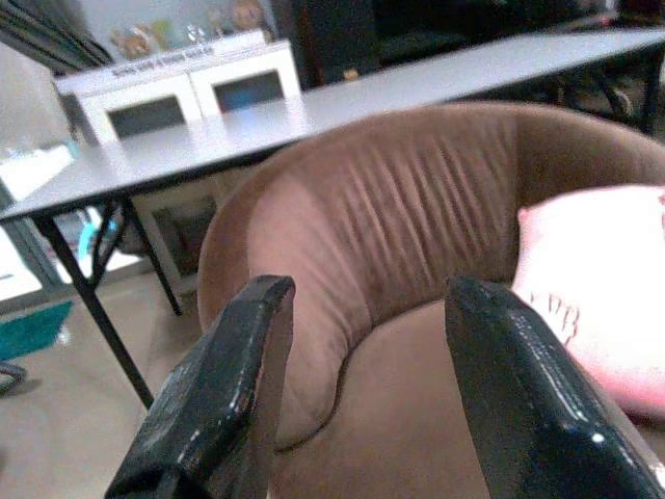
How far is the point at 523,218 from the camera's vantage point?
75.8 cm

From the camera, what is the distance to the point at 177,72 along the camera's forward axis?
1.34 meters

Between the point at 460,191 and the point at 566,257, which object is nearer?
the point at 566,257

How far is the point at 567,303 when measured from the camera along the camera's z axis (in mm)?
534

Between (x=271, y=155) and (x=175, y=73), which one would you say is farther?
(x=175, y=73)

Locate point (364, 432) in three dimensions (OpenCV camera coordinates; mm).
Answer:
(38, 252, 581)

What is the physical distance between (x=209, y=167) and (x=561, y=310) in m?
0.68

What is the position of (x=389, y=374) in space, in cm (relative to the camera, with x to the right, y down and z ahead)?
(8.3, 19.7, 66.6)

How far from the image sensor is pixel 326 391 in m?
0.61

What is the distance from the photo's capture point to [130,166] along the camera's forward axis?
993 millimetres

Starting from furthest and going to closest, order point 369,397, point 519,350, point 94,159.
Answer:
point 94,159 > point 369,397 > point 519,350

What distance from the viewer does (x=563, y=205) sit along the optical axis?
0.68 metres

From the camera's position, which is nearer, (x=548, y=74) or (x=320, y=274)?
(x=320, y=274)

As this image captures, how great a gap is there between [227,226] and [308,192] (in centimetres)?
15.7

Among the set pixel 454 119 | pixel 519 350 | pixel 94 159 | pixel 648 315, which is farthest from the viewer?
pixel 94 159

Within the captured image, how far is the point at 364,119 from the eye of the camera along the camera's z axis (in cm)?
83.7

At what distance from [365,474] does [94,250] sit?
32.43 inches

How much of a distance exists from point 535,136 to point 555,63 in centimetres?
34.8

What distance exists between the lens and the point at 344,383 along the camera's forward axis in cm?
67.9

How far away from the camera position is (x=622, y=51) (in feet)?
3.21

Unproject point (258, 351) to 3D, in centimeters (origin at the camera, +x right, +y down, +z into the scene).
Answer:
(-1.2, 1.6, 6.8)

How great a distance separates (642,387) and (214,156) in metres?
0.81

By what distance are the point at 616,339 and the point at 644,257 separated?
0.14m
